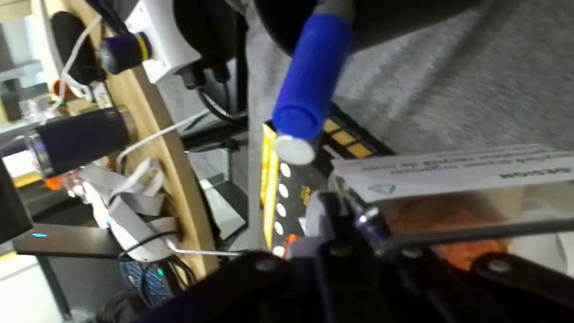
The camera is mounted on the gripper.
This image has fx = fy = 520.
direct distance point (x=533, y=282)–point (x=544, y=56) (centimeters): 18
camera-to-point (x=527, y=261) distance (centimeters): 13
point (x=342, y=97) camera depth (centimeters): 40
